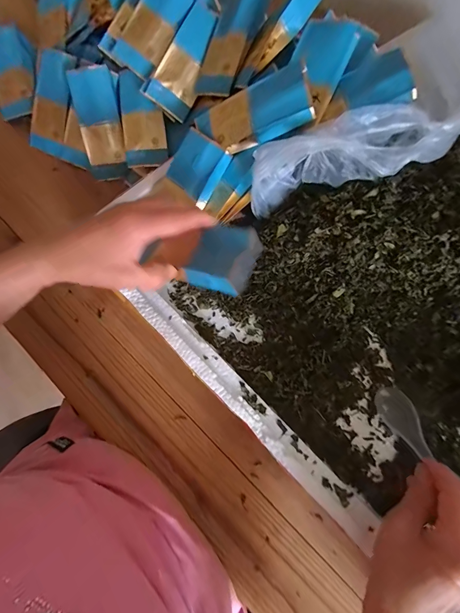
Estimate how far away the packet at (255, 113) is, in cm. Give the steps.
Endpoints: (195, 128), (305, 68)
Real size: about 13.3 cm
Size in the image = sqrt((305 - 195)^2 + (128 - 68)^2) = 125 px
Focal length: about 300 px
Distance from the camera = focal length * real size / size in the image = 300 * 13.3 / 125 = 31.9 cm
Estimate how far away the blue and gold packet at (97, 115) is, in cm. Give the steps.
Endpoints: (90, 65), (108, 179)
Real size: about 15.4 cm
Size in the image = sqrt((108 - 90)^2 + (179 - 65)^2) = 115 px
Distance from the camera = focal length * real size / size in the image = 300 * 15.4 / 115 = 40.2 cm
